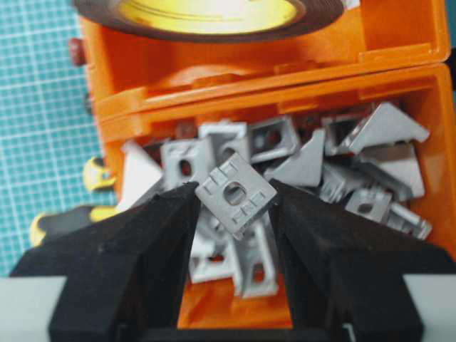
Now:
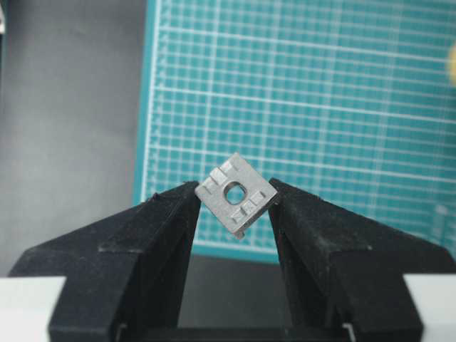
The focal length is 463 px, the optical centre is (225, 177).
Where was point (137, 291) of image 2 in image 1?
on the gripper
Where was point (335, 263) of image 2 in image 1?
on the gripper
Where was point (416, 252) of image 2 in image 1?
on the gripper
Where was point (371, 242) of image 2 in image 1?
on the gripper
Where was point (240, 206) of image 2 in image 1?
moved
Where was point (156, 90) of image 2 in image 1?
out of view
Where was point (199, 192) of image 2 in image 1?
moved
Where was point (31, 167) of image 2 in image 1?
out of view
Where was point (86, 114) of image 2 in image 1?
out of view
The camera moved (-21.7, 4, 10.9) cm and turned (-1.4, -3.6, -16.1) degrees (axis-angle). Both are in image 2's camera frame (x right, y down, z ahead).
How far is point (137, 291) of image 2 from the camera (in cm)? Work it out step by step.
Same point in image 1: it moves with the camera, so can't triangulate
Depth by eye ≈ 8.1 cm
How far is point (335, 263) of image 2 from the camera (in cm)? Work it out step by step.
Same point in image 1: it moves with the camera, so can't triangulate
Depth by eye ≈ 8.3 cm
